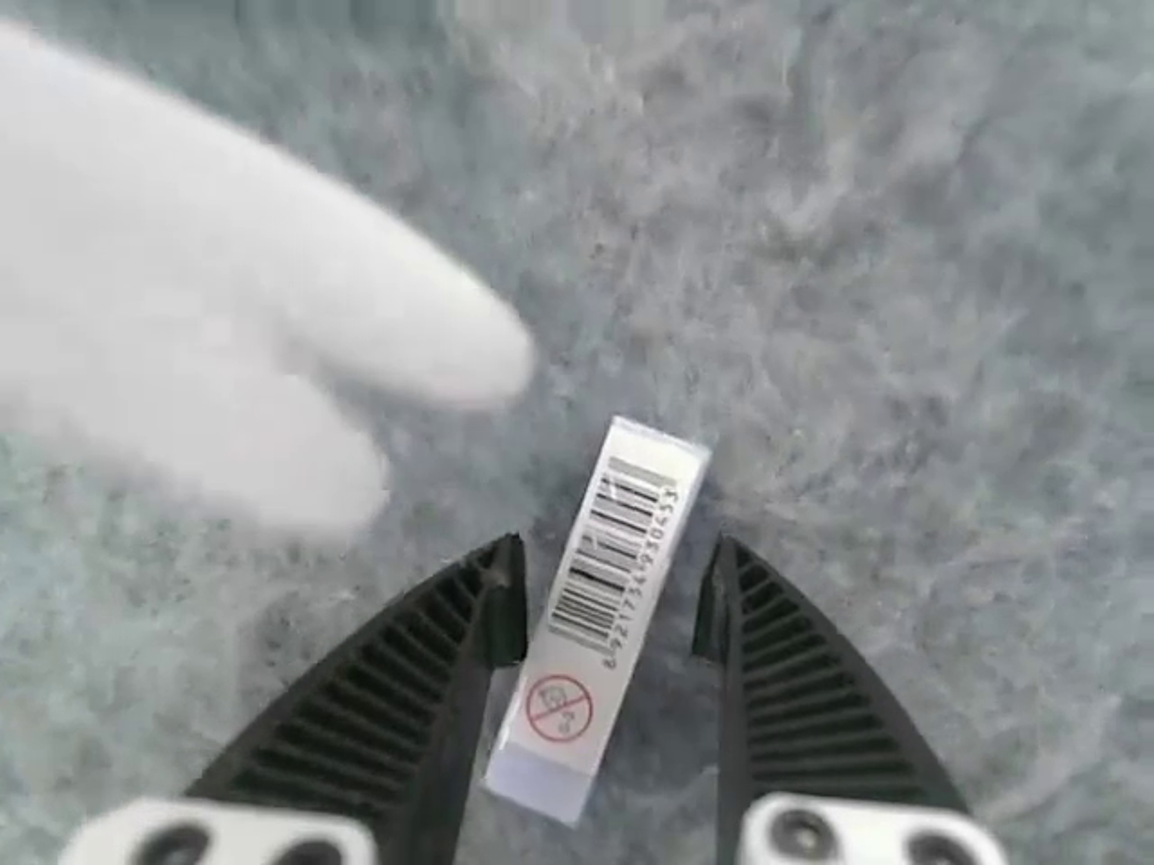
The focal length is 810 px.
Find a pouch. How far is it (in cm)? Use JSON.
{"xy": [217, 343], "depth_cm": 14.6}
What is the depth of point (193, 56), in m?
0.150
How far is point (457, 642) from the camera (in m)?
0.110
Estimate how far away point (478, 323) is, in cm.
14.1
